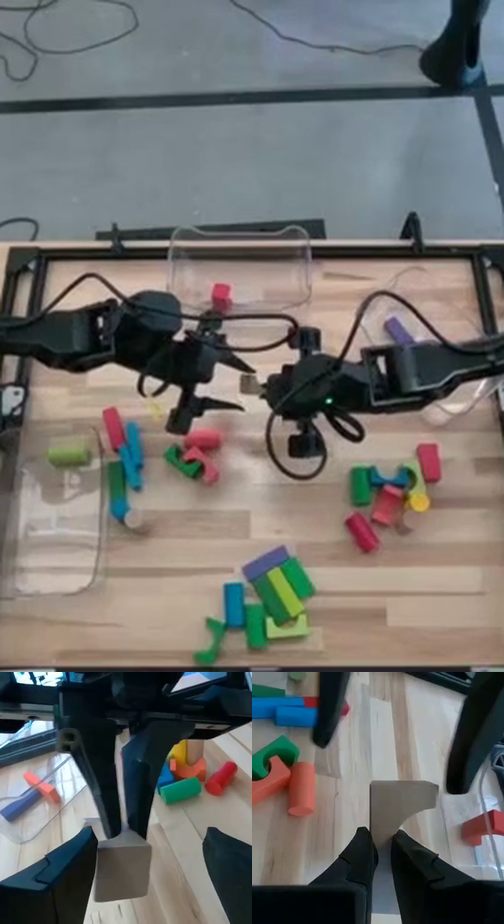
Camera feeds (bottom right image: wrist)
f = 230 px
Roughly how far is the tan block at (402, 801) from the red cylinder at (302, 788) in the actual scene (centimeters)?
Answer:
18.1 centimeters
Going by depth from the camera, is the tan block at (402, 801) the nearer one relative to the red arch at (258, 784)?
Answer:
yes
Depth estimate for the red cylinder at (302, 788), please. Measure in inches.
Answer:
10.1 inches
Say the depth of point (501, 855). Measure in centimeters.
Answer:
38.4 centimeters
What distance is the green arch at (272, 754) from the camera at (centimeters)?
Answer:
26.3 centimeters
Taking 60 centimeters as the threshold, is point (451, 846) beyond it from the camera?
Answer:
no
